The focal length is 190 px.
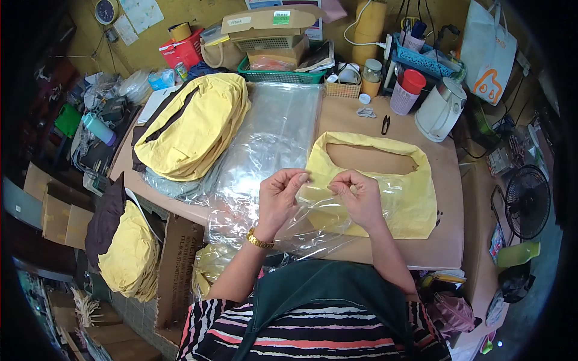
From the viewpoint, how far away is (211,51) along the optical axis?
55.6 cm

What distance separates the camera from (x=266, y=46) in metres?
0.500

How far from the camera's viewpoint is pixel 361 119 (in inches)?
21.50

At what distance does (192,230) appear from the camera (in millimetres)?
850

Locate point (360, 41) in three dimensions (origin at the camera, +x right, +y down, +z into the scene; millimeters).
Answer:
(270, -519, 486)

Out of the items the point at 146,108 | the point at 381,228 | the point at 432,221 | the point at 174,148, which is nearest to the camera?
the point at 381,228

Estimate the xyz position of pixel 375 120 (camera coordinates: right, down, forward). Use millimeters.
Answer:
(300, -210, 544)

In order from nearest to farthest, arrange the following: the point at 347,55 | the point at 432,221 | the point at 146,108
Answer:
the point at 432,221 → the point at 347,55 → the point at 146,108

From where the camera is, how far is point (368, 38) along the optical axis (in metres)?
0.455

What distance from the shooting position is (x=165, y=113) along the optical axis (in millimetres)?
521

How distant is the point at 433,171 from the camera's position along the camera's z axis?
45.5 cm

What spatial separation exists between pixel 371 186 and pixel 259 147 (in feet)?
1.140

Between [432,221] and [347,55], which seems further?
[347,55]

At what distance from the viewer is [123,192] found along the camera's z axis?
55.9cm

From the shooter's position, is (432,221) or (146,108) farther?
(146,108)

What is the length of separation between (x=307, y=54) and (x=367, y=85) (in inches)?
11.73

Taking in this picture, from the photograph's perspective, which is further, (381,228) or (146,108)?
(146,108)

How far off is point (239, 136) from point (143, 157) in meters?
0.315

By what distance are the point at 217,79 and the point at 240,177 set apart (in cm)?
35.2

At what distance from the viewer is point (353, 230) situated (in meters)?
0.413

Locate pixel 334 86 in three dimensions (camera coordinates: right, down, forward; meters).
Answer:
(0.167, -0.338, 0.565)

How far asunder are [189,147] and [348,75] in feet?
1.949

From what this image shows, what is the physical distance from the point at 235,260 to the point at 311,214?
20.6cm
